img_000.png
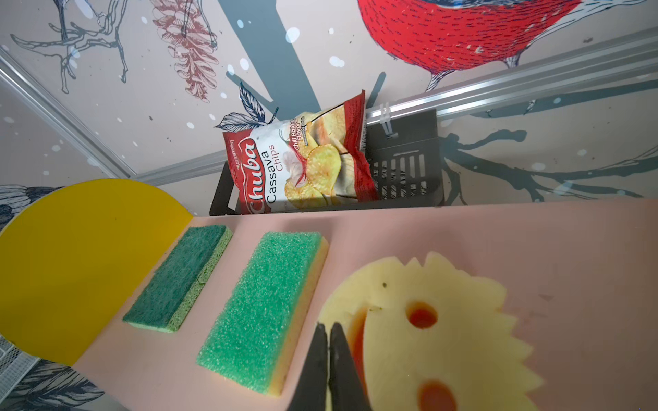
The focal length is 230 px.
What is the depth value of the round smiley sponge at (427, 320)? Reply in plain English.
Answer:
Seen from the camera, the round smiley sponge at (427, 320) lies at a depth of 0.125 metres.
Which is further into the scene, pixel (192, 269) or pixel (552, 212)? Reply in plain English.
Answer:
Between pixel (192, 269) and pixel (552, 212), the object deeper in the scene is pixel (192, 269).
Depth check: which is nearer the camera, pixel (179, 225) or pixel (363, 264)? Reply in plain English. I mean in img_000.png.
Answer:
Comparing pixel (179, 225) with pixel (363, 264), the nearer to the camera is pixel (363, 264).
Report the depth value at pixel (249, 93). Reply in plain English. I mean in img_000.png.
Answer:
Seen from the camera, pixel (249, 93) lies at a depth of 0.437 metres.
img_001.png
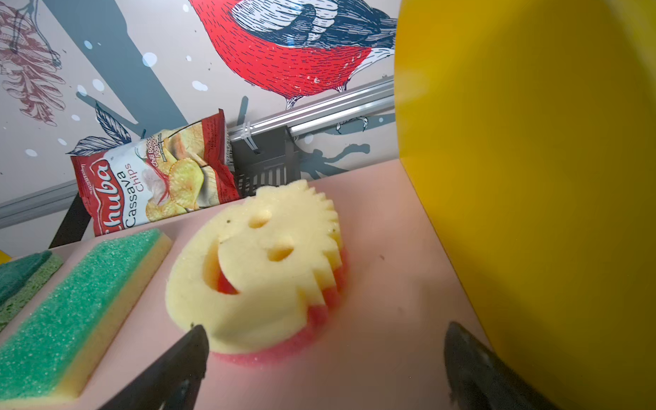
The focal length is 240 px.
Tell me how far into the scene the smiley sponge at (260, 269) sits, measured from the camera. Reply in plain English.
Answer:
The z-distance from the camera to the smiley sponge at (260, 269) is 0.132 metres.
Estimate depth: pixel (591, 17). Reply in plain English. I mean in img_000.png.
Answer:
The z-distance from the camera to pixel (591, 17) is 0.258 metres.
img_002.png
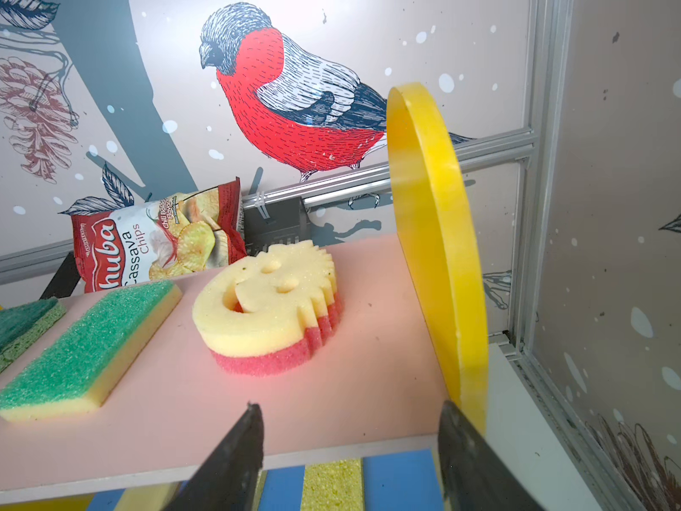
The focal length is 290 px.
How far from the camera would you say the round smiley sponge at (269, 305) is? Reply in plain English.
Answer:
In camera coordinates, the round smiley sponge at (269, 305) has a depth of 0.187 metres.
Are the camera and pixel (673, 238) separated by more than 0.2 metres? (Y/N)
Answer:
Y.
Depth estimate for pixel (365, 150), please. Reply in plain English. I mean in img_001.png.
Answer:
Pixel (365, 150) is at a depth of 0.463 metres.
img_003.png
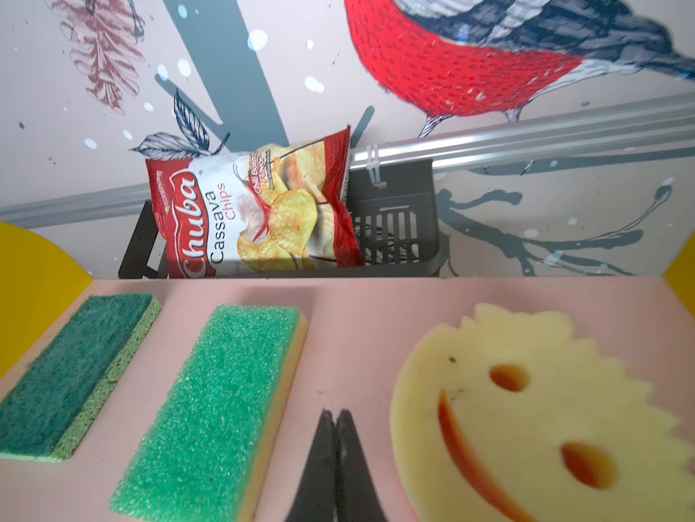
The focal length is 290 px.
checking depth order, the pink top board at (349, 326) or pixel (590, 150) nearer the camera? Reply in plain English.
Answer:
Between the pink top board at (349, 326) and pixel (590, 150), the one closer to the camera is the pink top board at (349, 326).
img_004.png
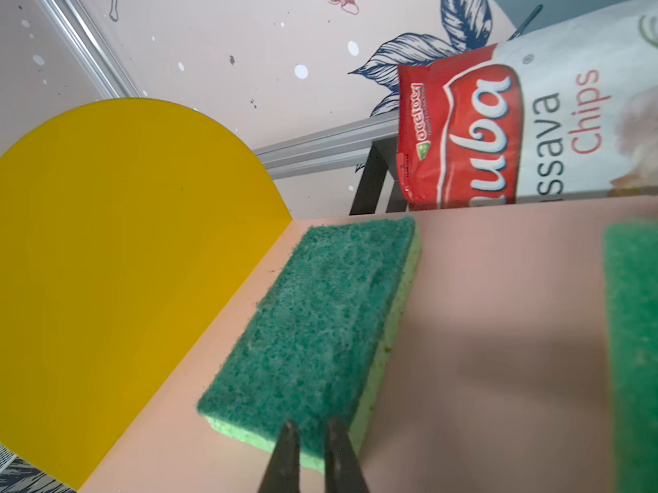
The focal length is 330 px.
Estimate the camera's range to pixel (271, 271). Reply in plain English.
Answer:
From the viewpoint of this photo, pixel (271, 271) is 0.231 metres away.
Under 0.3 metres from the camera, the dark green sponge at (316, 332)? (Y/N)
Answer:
Y.
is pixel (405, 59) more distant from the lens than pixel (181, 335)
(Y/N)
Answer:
Y.
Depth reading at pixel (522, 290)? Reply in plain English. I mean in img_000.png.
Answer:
The distance between the camera and pixel (522, 290) comes out to 0.143 metres.
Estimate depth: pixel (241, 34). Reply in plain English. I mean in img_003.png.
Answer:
Pixel (241, 34) sits 0.326 metres from the camera.
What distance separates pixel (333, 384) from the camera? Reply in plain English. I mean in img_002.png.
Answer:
The distance between the camera and pixel (333, 384) comes out to 0.173 metres.
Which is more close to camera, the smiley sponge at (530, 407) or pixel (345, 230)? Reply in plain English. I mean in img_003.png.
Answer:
In the depth comparison of the smiley sponge at (530, 407) and pixel (345, 230), the closer one is the smiley sponge at (530, 407).
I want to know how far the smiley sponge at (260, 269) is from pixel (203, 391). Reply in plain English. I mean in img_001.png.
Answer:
A straight line from the smiley sponge at (260, 269) to pixel (203, 391) would be 0.066 metres long.
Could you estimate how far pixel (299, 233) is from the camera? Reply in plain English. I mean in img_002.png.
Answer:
As far as I can tell, pixel (299, 233) is 0.489 metres from the camera.
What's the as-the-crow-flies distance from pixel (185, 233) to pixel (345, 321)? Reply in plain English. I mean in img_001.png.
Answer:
The distance of pixel (185, 233) from pixel (345, 321) is about 0.188 metres.
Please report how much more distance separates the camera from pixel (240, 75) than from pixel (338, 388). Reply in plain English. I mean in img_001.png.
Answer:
The offset in depth of pixel (240, 75) relative to pixel (338, 388) is 0.272 metres.
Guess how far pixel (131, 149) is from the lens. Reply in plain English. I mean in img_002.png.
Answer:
The picture puts pixel (131, 149) at a depth of 0.487 metres.
